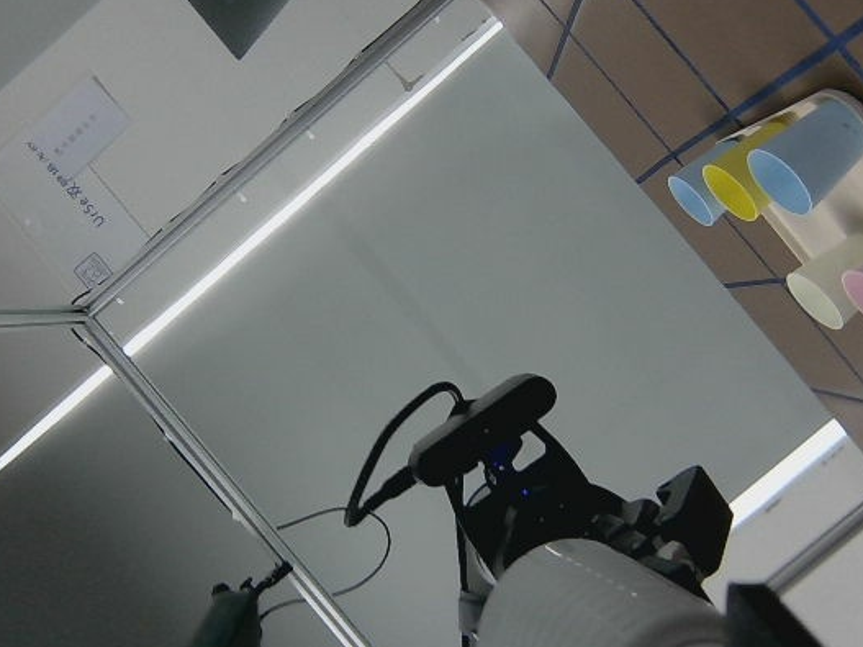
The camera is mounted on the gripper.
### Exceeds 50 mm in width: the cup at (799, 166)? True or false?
True.

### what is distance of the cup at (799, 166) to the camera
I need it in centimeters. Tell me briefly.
In camera coordinates, the cup at (799, 166) has a depth of 65.7 cm.

